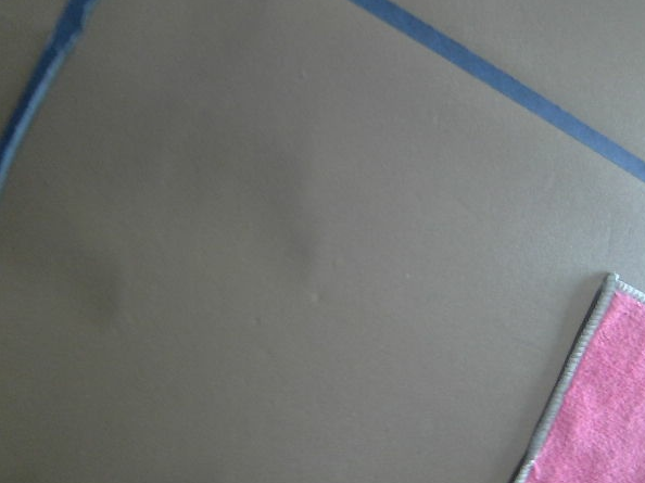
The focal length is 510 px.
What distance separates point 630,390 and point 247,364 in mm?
221

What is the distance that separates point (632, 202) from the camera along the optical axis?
281 mm

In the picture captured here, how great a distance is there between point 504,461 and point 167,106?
247mm

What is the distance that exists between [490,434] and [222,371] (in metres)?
0.148

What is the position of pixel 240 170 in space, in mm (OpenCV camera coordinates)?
(-36, -31, 225)

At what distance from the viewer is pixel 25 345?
20.7 centimetres

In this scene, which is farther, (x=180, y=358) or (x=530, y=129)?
(x=530, y=129)

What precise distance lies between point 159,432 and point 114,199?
4.08 inches

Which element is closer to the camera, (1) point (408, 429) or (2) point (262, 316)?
(2) point (262, 316)

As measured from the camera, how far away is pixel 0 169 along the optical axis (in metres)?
0.201

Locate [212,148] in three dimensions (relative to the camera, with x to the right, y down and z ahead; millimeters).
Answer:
(-48, -41, 221)

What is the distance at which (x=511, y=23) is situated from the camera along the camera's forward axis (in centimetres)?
25.4

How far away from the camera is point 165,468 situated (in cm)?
22.4

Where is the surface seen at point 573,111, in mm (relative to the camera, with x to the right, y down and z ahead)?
(133, -69, 267)

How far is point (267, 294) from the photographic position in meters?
0.231

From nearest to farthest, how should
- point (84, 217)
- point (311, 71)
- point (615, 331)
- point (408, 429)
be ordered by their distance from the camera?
1. point (84, 217)
2. point (311, 71)
3. point (408, 429)
4. point (615, 331)

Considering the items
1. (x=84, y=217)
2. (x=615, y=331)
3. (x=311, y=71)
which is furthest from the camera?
(x=615, y=331)

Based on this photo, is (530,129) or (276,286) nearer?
(276,286)

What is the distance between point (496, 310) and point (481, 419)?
0.058m

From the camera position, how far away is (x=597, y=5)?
0.874 ft

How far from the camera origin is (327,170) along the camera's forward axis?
0.235 metres

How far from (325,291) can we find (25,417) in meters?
0.137

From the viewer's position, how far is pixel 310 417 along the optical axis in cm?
24.0
